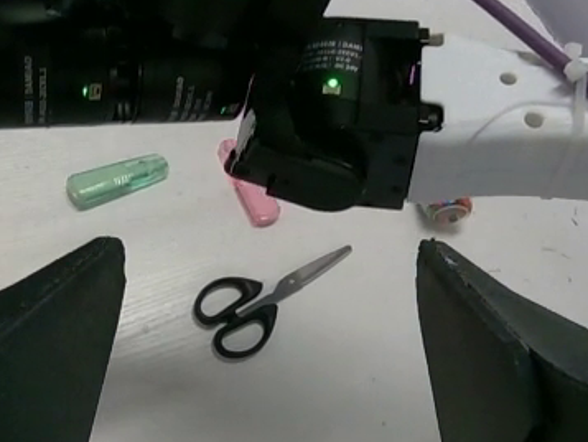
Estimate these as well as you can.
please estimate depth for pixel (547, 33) 0.88 meters
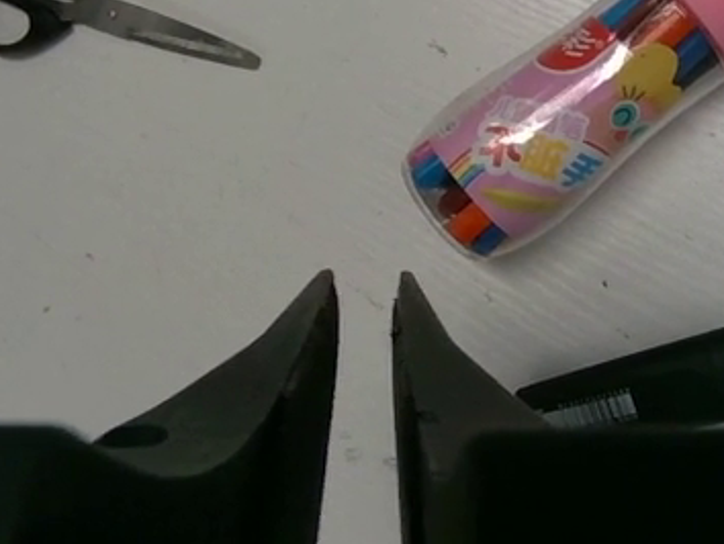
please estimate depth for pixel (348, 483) 0.31 meters
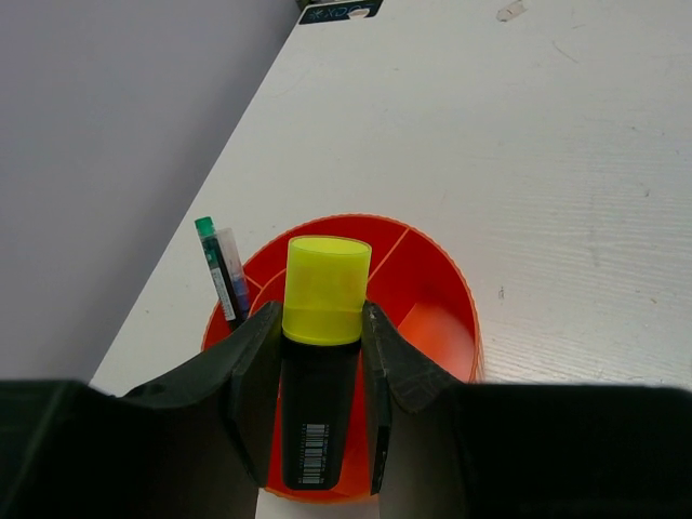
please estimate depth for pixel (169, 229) 0.47 meters
